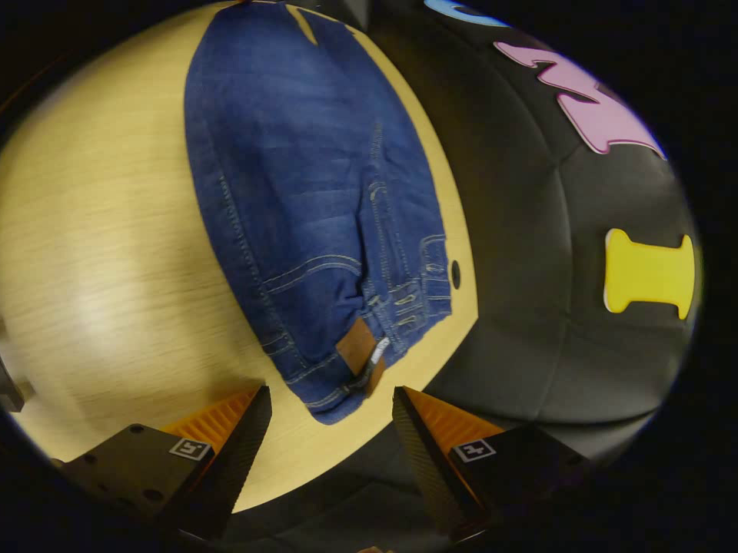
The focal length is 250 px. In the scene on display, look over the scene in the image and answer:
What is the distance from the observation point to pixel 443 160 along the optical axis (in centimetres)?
47.9

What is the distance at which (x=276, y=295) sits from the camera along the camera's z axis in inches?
5.65

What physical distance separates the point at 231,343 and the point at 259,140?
0.157m

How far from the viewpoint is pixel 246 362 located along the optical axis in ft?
0.422

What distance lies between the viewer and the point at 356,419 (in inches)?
8.02

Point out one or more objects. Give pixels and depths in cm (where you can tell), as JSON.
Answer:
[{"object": "waist", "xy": [363, 354], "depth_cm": 19.3}, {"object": "wooden counter", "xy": [95, 269]}, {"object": "jeans", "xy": [309, 200], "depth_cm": 16.9}]

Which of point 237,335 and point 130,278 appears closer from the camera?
point 130,278

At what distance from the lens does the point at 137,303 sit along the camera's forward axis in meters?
0.082

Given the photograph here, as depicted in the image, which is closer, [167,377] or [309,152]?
[167,377]

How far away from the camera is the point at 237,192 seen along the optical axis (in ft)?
0.413

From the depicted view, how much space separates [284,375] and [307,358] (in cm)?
2.1

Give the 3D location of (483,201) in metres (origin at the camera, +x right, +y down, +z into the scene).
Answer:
(0.255, -0.182, 0.477)

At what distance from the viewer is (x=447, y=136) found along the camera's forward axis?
0.474 metres

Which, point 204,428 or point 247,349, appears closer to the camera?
point 204,428

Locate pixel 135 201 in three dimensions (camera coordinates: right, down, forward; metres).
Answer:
(-0.121, -0.048, 0.081)

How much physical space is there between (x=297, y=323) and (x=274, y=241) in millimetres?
62

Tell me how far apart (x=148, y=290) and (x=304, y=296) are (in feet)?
0.321

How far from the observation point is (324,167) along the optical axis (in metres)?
0.186
